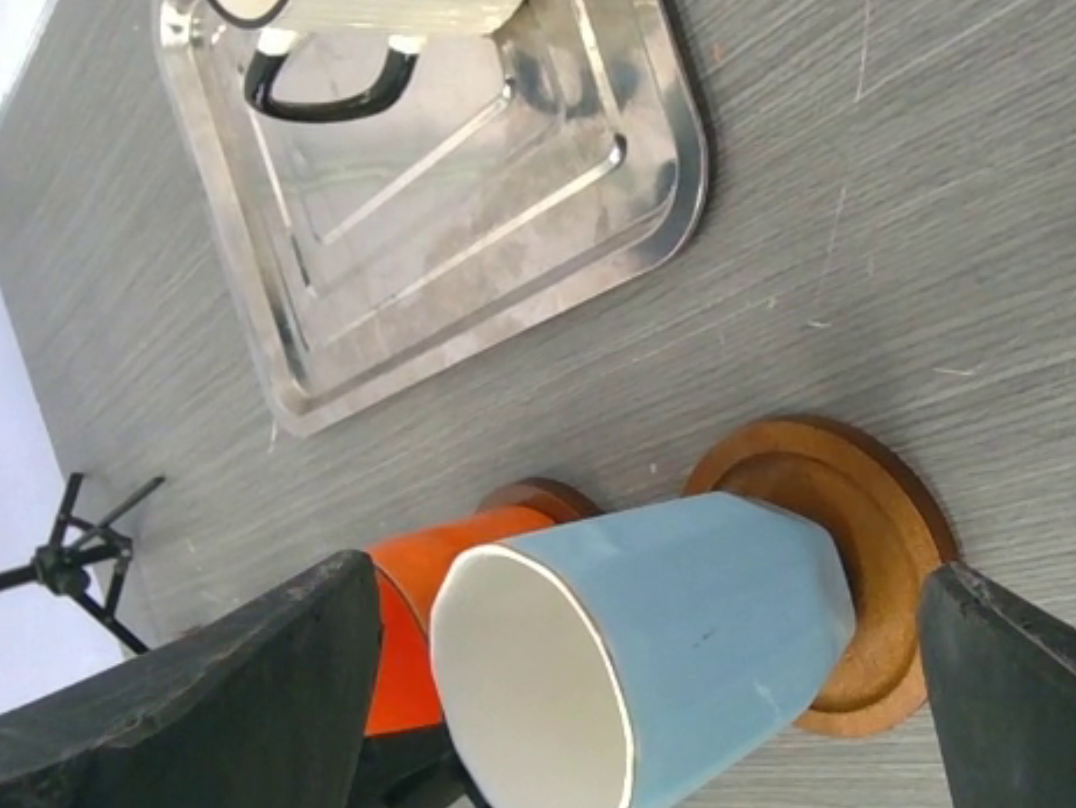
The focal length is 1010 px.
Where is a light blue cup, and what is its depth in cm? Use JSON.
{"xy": [641, 627], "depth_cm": 24.5}
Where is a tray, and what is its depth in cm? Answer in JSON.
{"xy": [429, 224], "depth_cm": 44.3}
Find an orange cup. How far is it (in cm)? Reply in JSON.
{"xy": [408, 604], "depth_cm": 35.0}
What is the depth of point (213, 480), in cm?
66.8
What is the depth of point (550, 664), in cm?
27.4
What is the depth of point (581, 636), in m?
0.27
